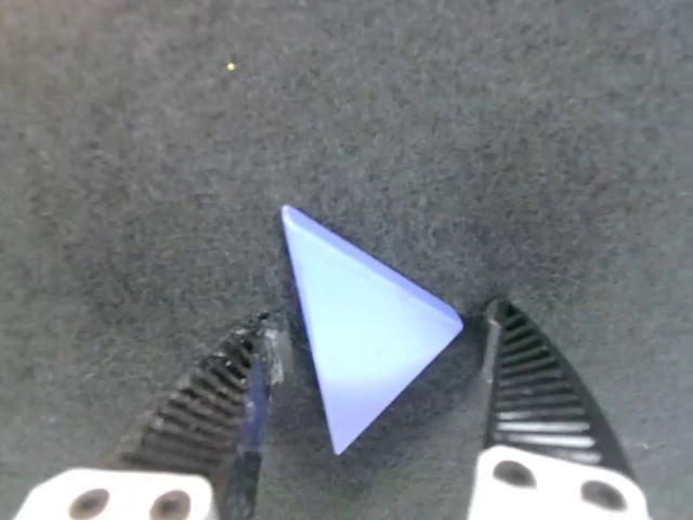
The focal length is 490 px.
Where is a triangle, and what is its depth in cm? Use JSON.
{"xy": [357, 314], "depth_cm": 12.2}
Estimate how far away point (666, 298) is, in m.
0.135
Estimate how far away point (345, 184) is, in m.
0.112
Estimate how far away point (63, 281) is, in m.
0.118
